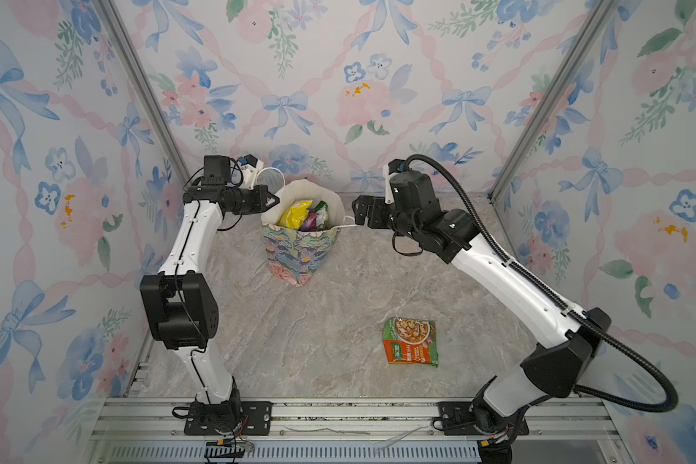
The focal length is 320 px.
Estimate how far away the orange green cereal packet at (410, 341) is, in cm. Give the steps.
Edge pixels: (409, 363), (412, 319)
Real span ~ 11.8 cm
Span in the image = sqrt((412 - 409)**2 + (363 - 319)**2) = 44 px
Distance = focal length * real span / span in the image = 320 * 11.8 / 44 = 85.8 cm
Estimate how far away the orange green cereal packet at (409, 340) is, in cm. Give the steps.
Edge pixels: (382, 339), (436, 342)
Real span ~ 14.7 cm
Span in the image = sqrt((436 - 382)**2 + (342 - 339)**2) = 54 px
Distance = focal length * real span / span in the image = 320 * 14.7 / 54 = 87.1 cm
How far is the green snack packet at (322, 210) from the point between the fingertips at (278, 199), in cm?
14.1
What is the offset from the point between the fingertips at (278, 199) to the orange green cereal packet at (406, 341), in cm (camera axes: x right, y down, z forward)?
35.3, 38.9, -0.6
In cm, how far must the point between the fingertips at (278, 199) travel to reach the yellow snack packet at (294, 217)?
6.9
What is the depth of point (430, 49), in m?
0.863
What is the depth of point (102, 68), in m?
0.774
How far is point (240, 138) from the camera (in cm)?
107.9
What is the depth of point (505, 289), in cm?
46.9
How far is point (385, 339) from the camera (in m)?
0.874
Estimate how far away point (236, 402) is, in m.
0.673
